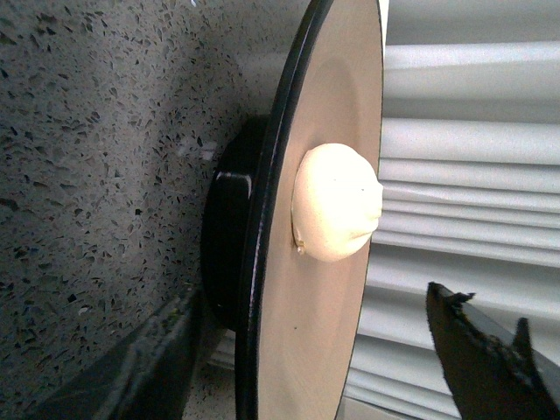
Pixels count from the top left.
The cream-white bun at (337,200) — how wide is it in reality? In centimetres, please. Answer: Looks like 4.1 centimetres.
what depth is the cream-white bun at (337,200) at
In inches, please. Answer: 5.8 inches or so.
